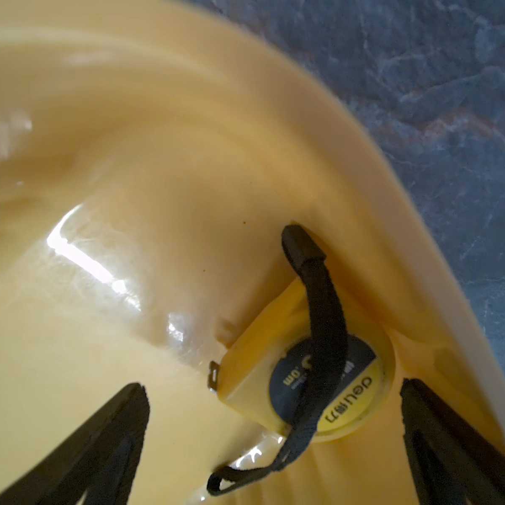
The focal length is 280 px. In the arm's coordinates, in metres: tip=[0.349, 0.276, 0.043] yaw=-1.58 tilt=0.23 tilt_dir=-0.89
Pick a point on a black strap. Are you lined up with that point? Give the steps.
Black strap: pixel (304, 253)
Spot straight below the gripper: (272, 404)
Error right in the image ≈ 0.012 m
Error up in the image ≈ 0.046 m
Image right, in the arm's axes = (cos(yaw), sin(yaw)) = (cos(-1.58), sin(-1.58)) = (-0.009, -1.000)
Image up, in the arm's axes = (-sin(yaw), cos(yaw)) = (1.000, -0.009)
Move = error right × image right + error up × image up = 0.012 × (-0.009, -1.000) + 0.046 × (1.000, -0.009) = (0.046, -0.012) m
New position = tip + move = (0.349, 0.276) + (0.046, -0.012) = (0.395, 0.264) m
Distance to move = √(0.046² + (-0.012)²) = 0.048 m
Lined up (within 0.02 m)? 0.048 ≥ 0.02, so no
